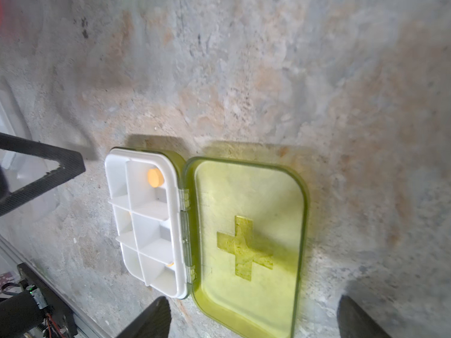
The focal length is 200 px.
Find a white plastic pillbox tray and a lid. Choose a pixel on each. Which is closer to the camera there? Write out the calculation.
White plastic pillbox tray: at (146, 207), depth ~ 13.9 cm
Lid: at (245, 211), depth ~ 11.2 cm
Compare the depths: 11.2 < 13.9
Closer: lid
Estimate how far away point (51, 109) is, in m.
0.193
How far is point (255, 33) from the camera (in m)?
0.086
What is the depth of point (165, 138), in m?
0.129
